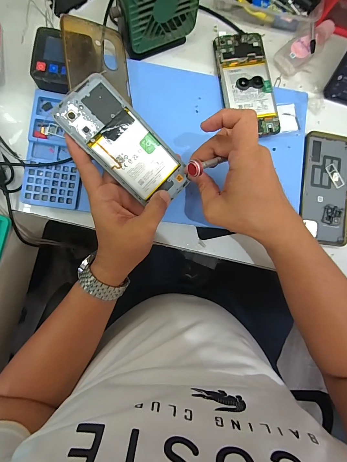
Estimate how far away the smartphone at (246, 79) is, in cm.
35.3
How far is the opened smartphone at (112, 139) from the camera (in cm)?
29.3
